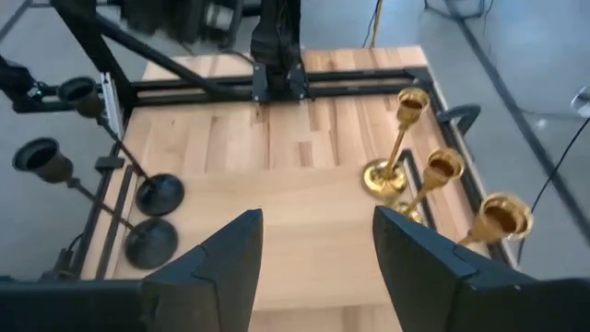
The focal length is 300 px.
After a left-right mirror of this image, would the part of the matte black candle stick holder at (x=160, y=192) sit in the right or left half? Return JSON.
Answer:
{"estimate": "right"}
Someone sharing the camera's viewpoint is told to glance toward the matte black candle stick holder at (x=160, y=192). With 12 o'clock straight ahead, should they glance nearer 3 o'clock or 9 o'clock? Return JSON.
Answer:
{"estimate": "9 o'clock"}
